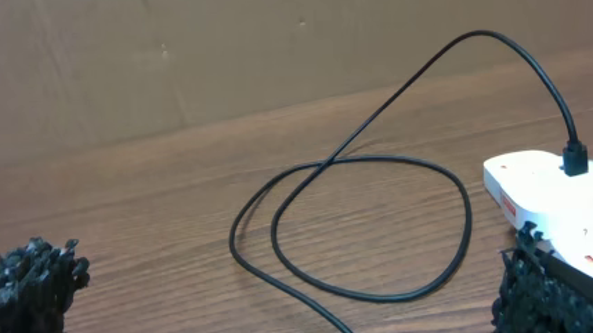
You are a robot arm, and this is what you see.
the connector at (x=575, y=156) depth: 29.3 cm.
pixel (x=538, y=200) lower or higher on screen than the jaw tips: Higher.
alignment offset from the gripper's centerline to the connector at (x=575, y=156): Right 18.6 cm, then down 8.3 cm.
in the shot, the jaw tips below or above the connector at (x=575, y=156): Below.
